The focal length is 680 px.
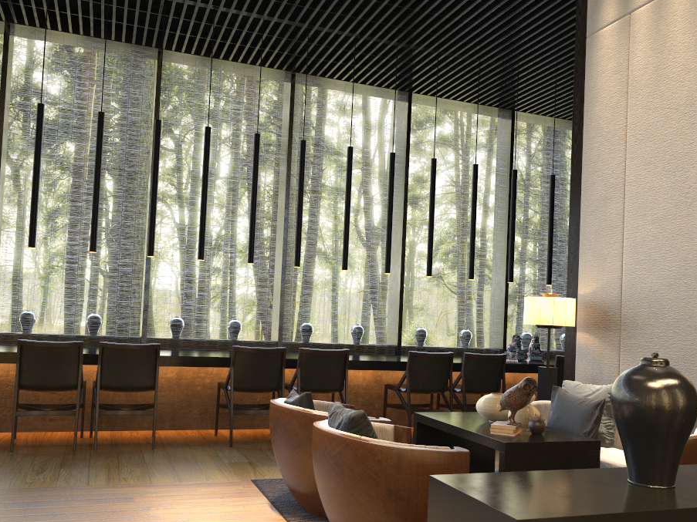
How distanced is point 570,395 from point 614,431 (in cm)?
35

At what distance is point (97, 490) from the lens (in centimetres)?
404

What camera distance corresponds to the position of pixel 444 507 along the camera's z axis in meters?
2.38

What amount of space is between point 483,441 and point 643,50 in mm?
3076

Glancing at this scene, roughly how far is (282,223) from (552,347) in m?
18.7

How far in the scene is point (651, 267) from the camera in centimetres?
458

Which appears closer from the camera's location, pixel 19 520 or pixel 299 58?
pixel 19 520

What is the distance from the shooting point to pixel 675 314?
434 centimetres

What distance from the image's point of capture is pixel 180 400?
624 cm

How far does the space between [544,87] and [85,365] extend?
5.95m

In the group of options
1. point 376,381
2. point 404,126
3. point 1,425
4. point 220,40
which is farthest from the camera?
point 404,126

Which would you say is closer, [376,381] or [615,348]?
[615,348]

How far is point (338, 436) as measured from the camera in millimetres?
2876

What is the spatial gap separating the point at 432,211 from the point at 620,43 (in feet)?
8.80

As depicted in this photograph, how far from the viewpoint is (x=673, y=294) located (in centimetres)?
437

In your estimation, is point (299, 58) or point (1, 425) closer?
point (1, 425)

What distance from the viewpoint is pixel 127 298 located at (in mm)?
19649

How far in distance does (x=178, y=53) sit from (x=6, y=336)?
352 cm

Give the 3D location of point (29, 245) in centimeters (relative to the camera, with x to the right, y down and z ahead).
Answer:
(-274, -13, 593)

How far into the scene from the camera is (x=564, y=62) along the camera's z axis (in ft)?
24.2

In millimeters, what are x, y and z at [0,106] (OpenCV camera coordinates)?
(-3508, -1551, 7007)

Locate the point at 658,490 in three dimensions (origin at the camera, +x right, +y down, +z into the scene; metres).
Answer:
(1.12, 0.83, 2.42)

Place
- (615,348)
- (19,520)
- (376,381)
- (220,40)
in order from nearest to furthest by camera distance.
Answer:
(19,520) → (615,348) → (376,381) → (220,40)
